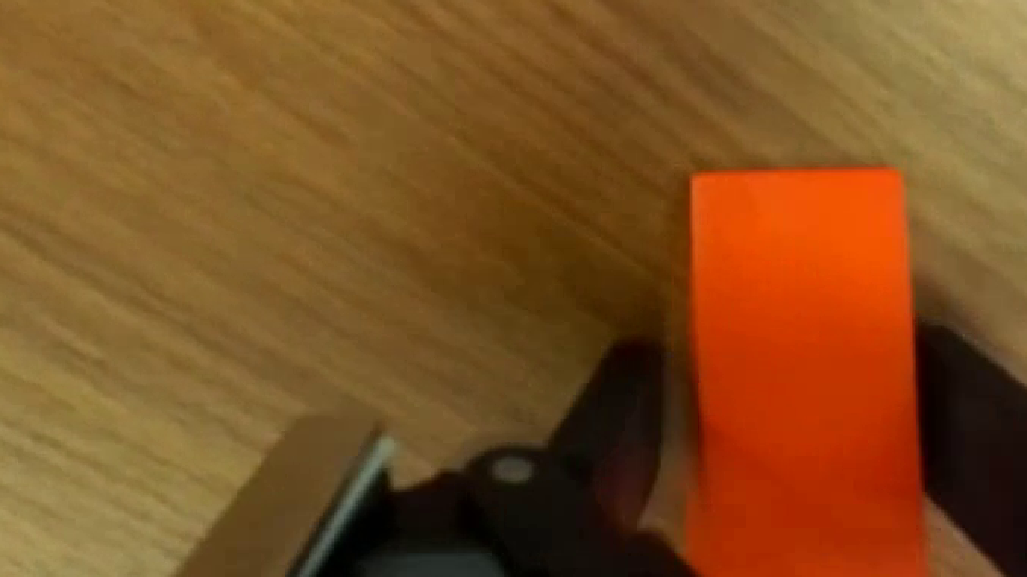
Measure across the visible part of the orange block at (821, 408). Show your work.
Actual size ≈ 3.0 cm
Endpoints: (697, 412), (916, 405)
Apparent size = √((916 - 697)² + (412 - 405)²) = 219 px
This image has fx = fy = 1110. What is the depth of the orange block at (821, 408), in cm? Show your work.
Distance = focal length × actual size / apparent size = 1110 × 3.0 / 219 = 15.2 cm
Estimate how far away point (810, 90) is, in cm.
15.4
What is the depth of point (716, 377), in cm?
14.9
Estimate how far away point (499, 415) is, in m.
0.137
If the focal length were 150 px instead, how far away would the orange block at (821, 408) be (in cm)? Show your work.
Distance = focal length × actual size / apparent size = 150 × 3.0 / 219 = 2.1 cm
